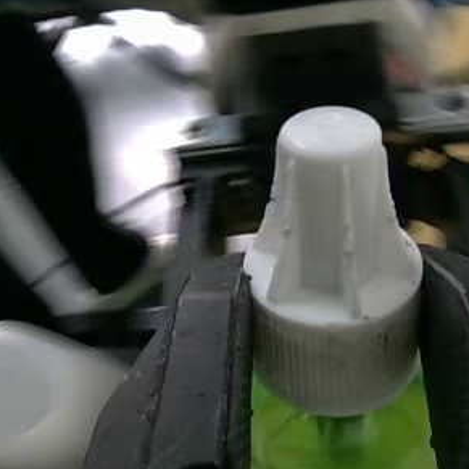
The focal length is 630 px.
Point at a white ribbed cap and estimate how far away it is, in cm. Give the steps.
Position in the image: (334, 268)
Edges: (332, 107), (332, 415)
Size in the image = 415 - 107 = 308 px
Actual size ~ 4.4 cm
Depth = focal length * actual size / size in the image = 630 * 4.4 / 308 = 9.0 cm
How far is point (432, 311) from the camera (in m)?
0.09
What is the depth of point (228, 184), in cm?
14.9
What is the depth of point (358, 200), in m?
0.09
